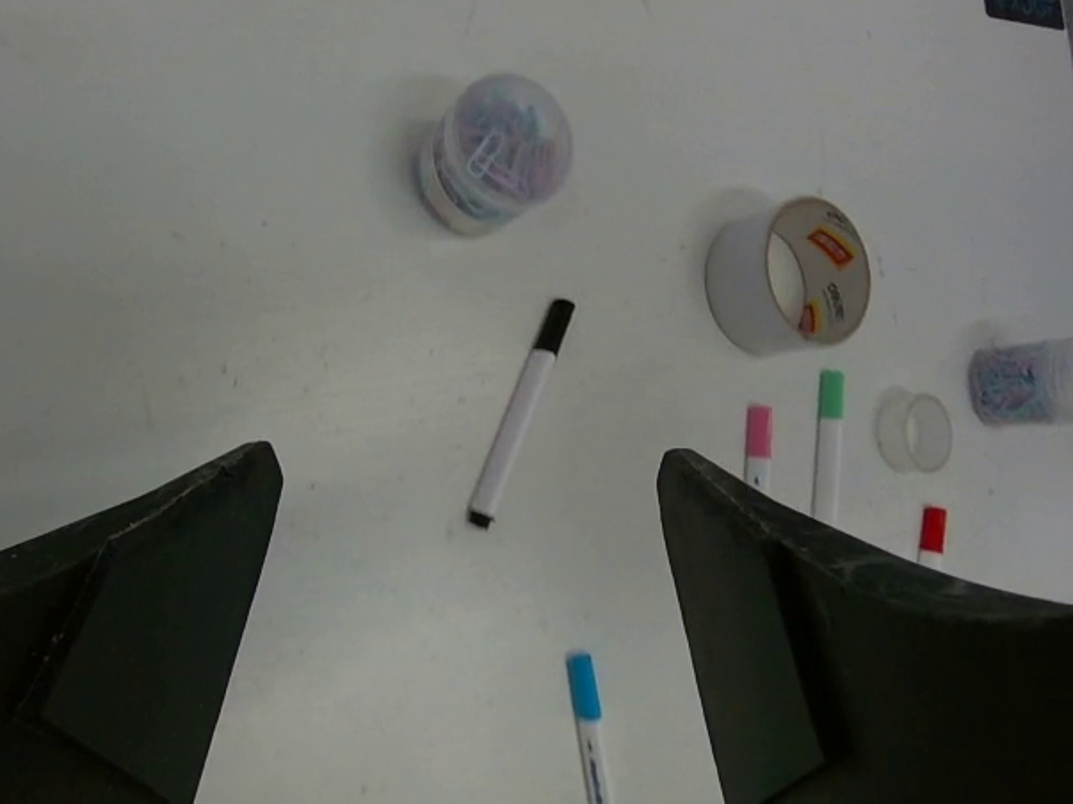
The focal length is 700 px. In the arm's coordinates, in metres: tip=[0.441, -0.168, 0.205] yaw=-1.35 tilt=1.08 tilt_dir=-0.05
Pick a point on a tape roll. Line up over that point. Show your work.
Tape roll: at (817, 233)
Going straight down, the gripper lands at: (305, 468)
Error right in the picture ~ 0.287 m
Error up in the picture ~ 0.138 m
Picture right, in the arm's axes = (cos(yaw), sin(yaw)) = (cos(-1.35), sin(-1.35)) = (0.219, -0.976)
Picture up, in the arm's axes = (-sin(yaw), cos(yaw)) = (0.976, 0.219)
Move = error right * picture right + error up * picture up = 0.287 * (0.219, -0.976) + 0.138 * (0.976, 0.219) = (0.198, -0.250) m
Goal = tip + move = (0.441, -0.168) + (0.198, -0.250) = (0.639, -0.418) m
Length of the move = sqrt(0.198**2 + (-0.250)**2) = 0.319 m
Lined up before the move (within 0.02 m)? 0.319 >= 0.02, so no
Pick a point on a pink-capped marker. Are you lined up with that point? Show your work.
Pink-capped marker: at (758, 422)
Going straight down, the gripper lands at: (305, 468)
Error right in the picture ~ 0.258 m
Error up in the picture ~ 0.027 m
Picture right, in the arm's axes = (cos(yaw), sin(yaw)) = (cos(-1.35), sin(-1.35)) = (0.219, -0.976)
Picture up, in the arm's axes = (-sin(yaw), cos(yaw)) = (0.976, 0.219)
Move = error right * picture right + error up * picture up = 0.258 * (0.219, -0.976) + 0.027 * (0.976, 0.219) = (0.083, -0.246) m
Goal = tip + move = (0.441, -0.168) + (0.083, -0.246) = (0.524, -0.414) m
Length of the move = sqrt(0.083**2 + (-0.246)**2) = 0.260 m
Lined up (within 0.02 m)? 0.260 >= 0.02, so no
